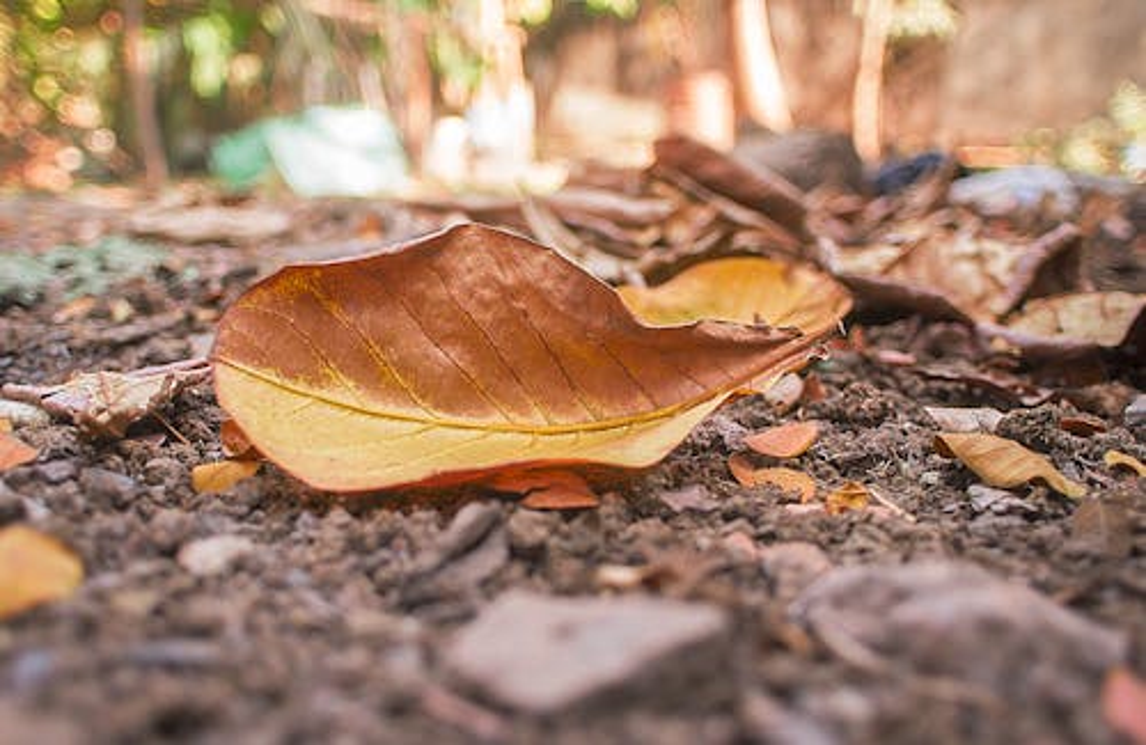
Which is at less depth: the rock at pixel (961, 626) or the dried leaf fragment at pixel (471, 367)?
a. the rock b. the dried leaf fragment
a
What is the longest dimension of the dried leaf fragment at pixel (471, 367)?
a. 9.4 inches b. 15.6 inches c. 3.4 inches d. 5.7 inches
d
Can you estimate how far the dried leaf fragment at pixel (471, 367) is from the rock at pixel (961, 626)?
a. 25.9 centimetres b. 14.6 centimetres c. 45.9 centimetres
b
